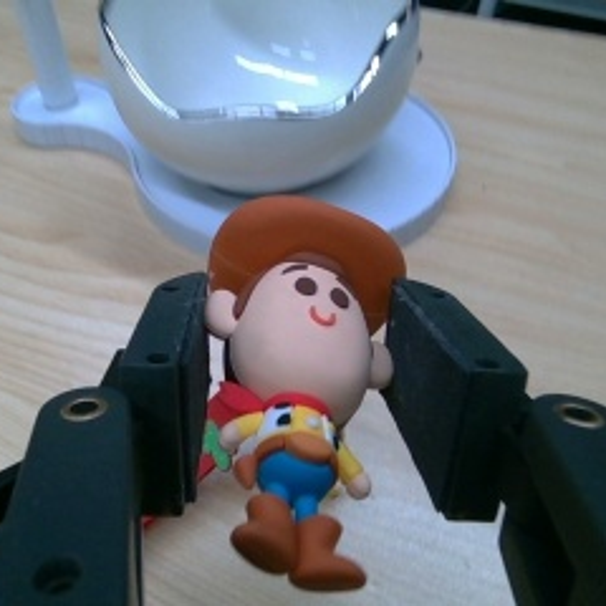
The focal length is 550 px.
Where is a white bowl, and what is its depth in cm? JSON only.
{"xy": [261, 84], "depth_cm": 28.6}
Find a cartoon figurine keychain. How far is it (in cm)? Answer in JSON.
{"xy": [296, 382], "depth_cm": 8.5}
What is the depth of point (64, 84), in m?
0.312
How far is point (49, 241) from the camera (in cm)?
26.5
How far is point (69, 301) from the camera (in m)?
0.239
